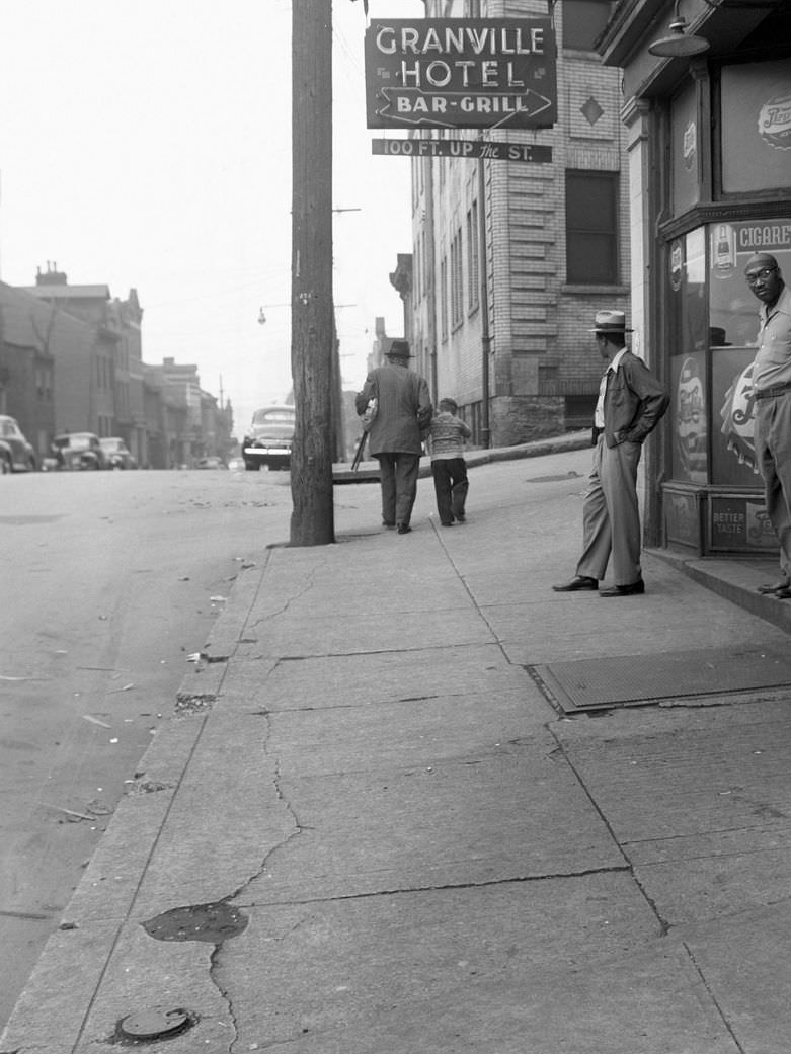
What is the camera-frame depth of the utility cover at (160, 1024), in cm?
356.8
